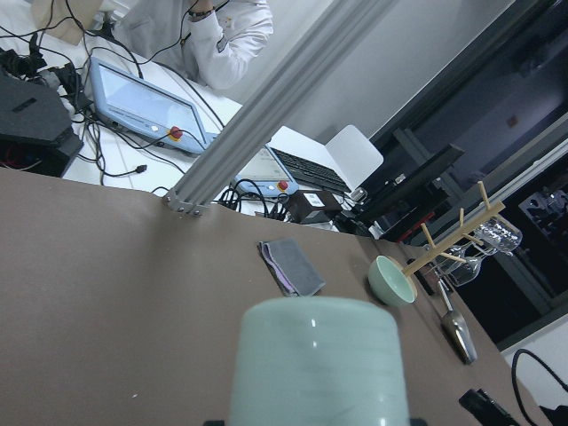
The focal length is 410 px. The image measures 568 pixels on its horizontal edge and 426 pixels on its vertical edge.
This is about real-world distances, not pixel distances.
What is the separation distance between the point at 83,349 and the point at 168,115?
72.3cm

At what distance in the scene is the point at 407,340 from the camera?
957mm

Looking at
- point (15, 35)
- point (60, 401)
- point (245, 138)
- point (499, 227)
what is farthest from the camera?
point (499, 227)

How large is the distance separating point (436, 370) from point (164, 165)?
77.9 centimetres

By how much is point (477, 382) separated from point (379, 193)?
0.570 m

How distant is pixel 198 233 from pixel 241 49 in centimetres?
95.6

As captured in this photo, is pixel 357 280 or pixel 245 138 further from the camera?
pixel 357 280

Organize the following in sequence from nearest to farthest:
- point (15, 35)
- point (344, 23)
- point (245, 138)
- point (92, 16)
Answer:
point (344, 23) → point (245, 138) → point (15, 35) → point (92, 16)

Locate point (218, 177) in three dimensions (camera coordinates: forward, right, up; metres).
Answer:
(0.636, -0.101, 0.059)

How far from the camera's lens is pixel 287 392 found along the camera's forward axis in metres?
0.103

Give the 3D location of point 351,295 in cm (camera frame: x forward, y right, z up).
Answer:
(89.9, 14.5, -17.6)

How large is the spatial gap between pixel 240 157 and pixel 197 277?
189 mm

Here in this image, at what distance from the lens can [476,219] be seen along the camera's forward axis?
1.061 m

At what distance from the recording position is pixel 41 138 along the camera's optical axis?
1.736 ft

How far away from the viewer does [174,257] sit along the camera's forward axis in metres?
0.588

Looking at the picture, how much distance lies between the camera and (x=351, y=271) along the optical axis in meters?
0.995

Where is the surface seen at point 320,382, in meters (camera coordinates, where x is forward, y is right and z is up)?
(0.102, 0.009, -0.041)

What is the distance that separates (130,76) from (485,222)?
963 mm

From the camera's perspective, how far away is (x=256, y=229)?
0.804 meters

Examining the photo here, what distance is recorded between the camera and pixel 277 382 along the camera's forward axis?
0.105 m

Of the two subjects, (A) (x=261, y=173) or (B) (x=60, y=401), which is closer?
(B) (x=60, y=401)

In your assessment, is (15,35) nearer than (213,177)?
No

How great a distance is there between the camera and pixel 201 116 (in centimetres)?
122.0
